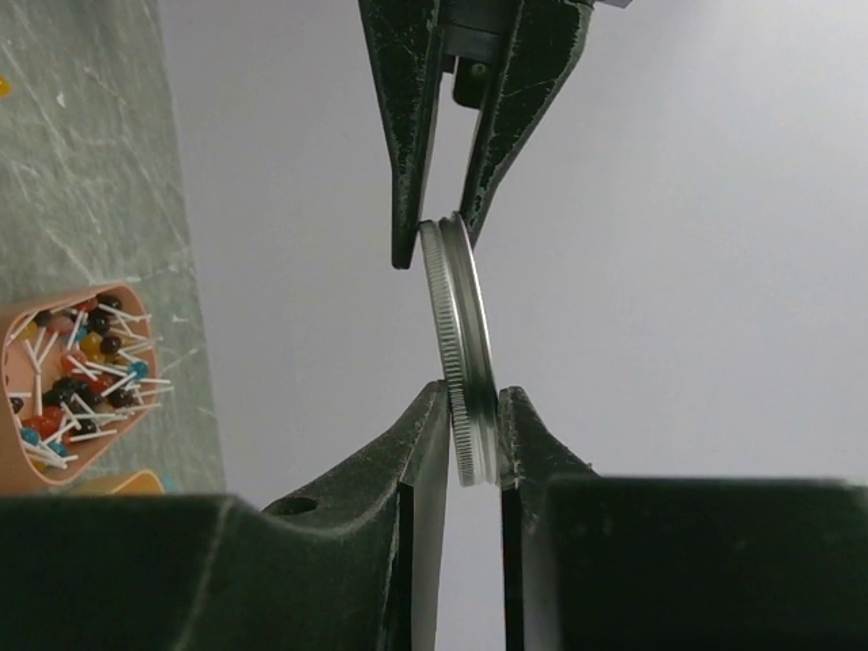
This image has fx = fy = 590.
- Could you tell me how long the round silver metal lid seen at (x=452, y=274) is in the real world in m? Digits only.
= 0.069
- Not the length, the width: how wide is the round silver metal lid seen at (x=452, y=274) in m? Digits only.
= 0.012
